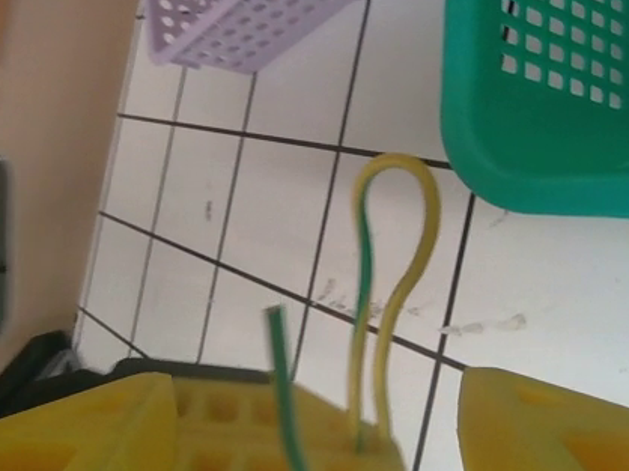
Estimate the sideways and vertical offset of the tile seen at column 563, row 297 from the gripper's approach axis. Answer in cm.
11.6 cm to the right, 9.5 cm down.
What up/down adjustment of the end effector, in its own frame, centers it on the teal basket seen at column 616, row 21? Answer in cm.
2.2 cm up.
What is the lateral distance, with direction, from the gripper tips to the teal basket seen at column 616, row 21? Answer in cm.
12.9 cm to the right.
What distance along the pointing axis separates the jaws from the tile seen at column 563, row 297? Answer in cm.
Approx. 15.1 cm.
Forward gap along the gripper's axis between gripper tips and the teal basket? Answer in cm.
Approx. 18.6 cm.
